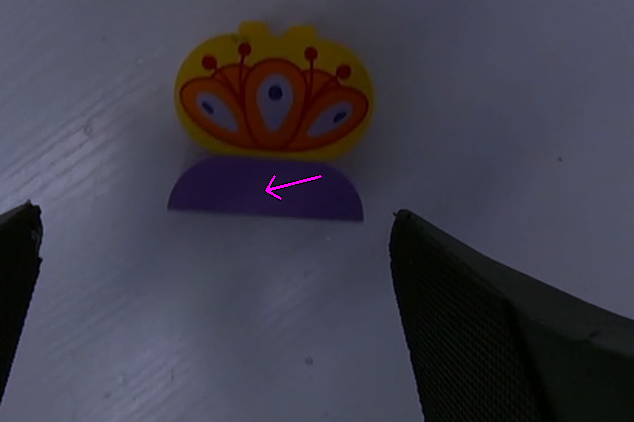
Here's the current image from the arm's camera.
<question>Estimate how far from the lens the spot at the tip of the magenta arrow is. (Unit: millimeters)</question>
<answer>About 193 millimetres</answer>
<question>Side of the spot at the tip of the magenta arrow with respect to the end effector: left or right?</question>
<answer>Right</answer>
